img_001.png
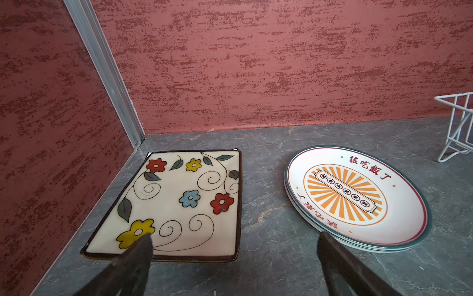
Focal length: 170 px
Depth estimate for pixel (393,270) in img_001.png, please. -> Roughly 21.4 cm.
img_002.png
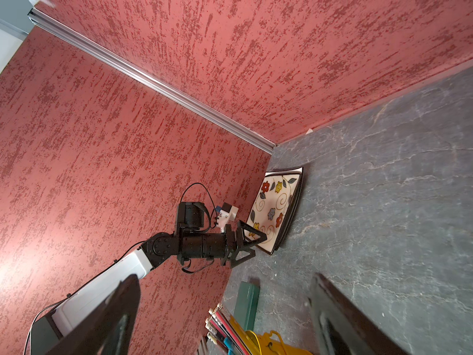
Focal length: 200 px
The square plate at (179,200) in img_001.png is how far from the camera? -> Somewhere near 28.7 cm.
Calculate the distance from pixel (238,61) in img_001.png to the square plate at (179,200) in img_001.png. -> They're about 33.4 cm apart.
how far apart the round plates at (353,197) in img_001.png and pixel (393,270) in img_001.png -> My estimate is 9.5 cm.
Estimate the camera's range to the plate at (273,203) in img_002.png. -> It's 60.8 cm away.
